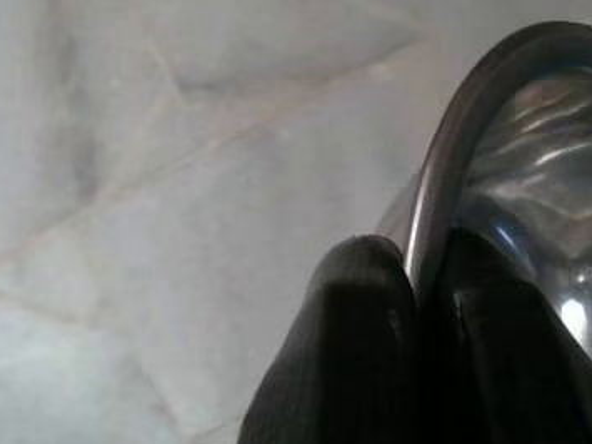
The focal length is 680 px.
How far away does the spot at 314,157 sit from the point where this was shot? Around 68.1 cm
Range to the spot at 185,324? Around 67.7 cm
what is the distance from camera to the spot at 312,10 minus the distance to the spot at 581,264 Around 53.7 cm
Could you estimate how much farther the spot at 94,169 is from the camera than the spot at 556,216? Around 54.2 cm
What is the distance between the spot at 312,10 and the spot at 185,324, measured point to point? Around 34.1 cm
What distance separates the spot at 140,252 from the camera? Around 68.6 cm
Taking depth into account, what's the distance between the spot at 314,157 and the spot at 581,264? Around 52.7 cm
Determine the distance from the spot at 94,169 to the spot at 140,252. Around 9.6 cm
